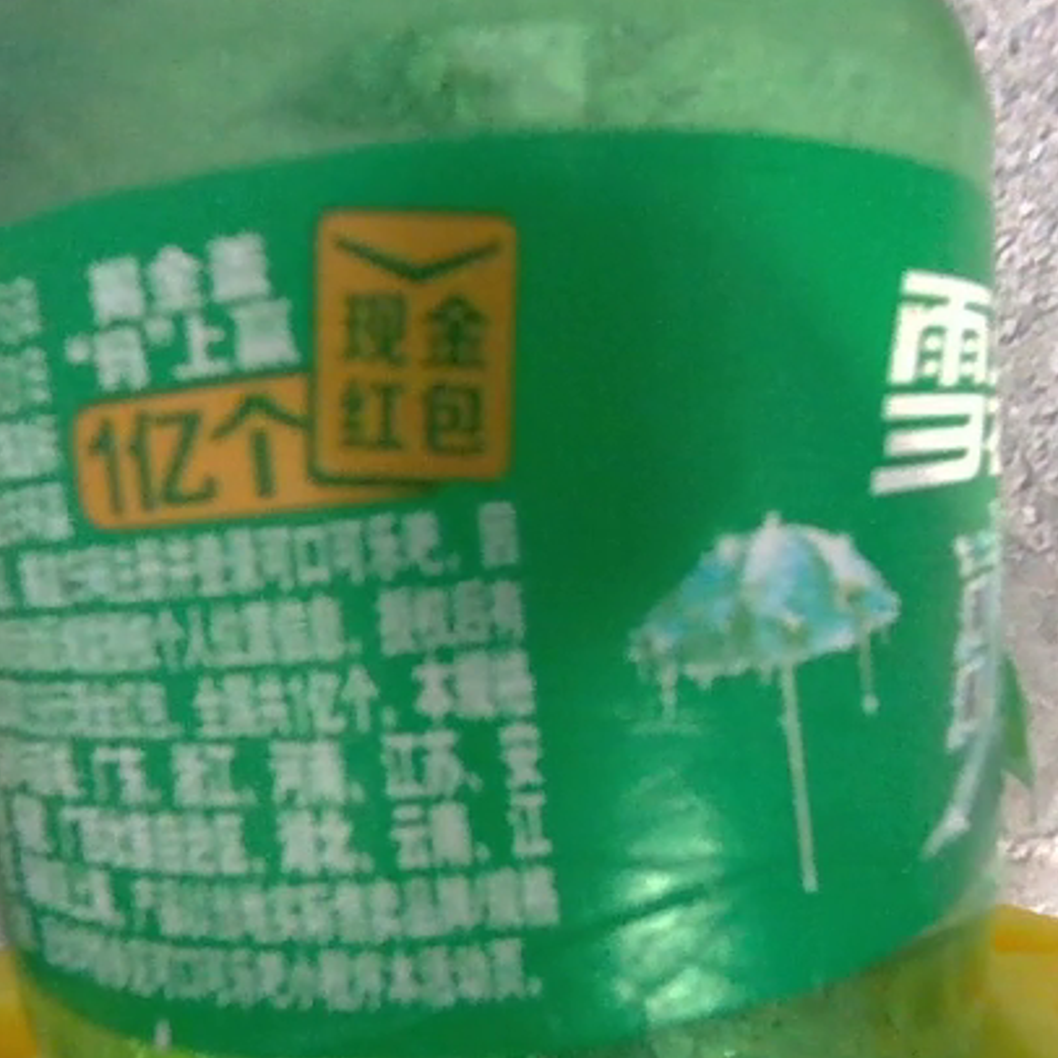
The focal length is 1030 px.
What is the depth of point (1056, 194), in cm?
9.3
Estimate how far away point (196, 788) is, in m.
0.05
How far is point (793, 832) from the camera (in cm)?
5.5
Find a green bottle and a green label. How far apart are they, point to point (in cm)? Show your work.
Green bottle: pixel (452, 366), depth ≈ 5.0 cm
Green label: pixel (470, 540), depth ≈ 5.0 cm
Offset across the image ≈ 0.9 cm
Depth offset = 5.0 - 5.0 = 0.0 cm
Straight-line distance = √(offset across the image² + depth offset²) = √(0.9² + 0.0²) = 0.9 cm
